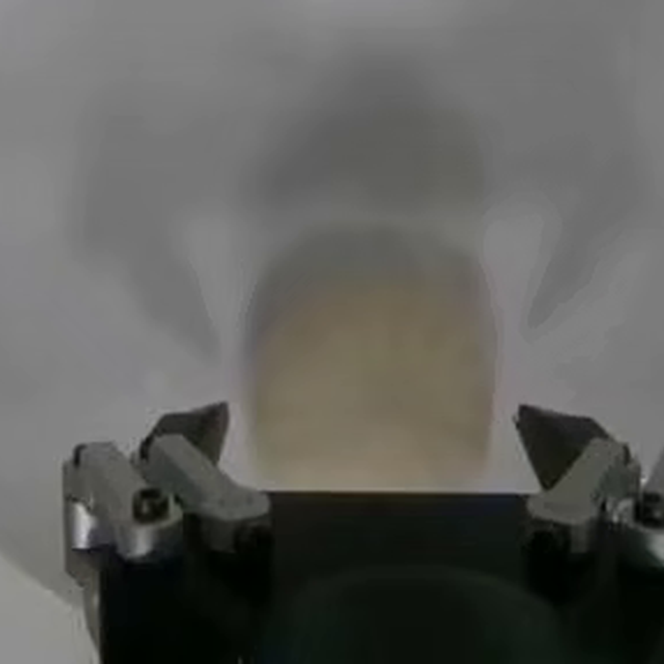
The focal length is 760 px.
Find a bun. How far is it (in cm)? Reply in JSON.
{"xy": [371, 355], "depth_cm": 25.5}
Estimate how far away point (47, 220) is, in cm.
24.2
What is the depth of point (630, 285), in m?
0.265
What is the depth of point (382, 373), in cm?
25.6
